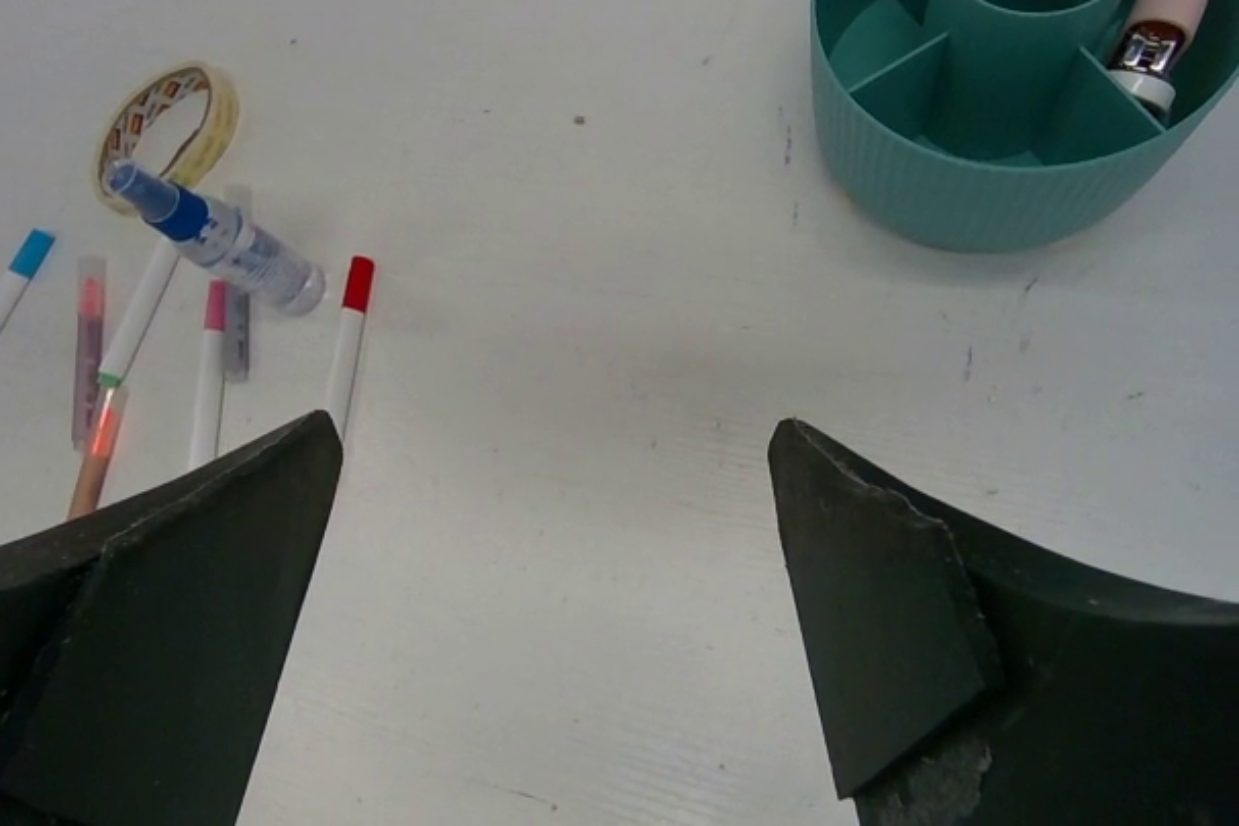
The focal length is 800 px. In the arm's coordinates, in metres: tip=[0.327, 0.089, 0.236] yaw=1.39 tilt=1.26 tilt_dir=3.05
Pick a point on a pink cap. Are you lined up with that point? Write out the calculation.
Pink cap: at (1172, 1)
Where the gripper would land if lowered vertically: (703, 557)
Error right in the image ≈ 0.182 m
Error up in the image ≈ 0.173 m
Image right, in the arm's axes = (cos(yaw), sin(yaw)) = (cos(1.39), sin(1.39)) = (0.180, 0.984)
Image up, in the arm's axes = (-sin(yaw), cos(yaw)) = (-0.984, 0.180)
Move = error right × image right + error up × image up = 0.182 × (0.180, 0.984) + 0.173 × (-0.984, 0.180) = (-0.137, 0.210) m
Target = tip + move = (0.327, 0.089) + (-0.137, 0.210) = (0.190, 0.299) m
Length of the move = √((-0.137)² + 0.210²) = 0.251 m
Lined up (within 0.02 m)? 0.251 ≥ 0.02, so no
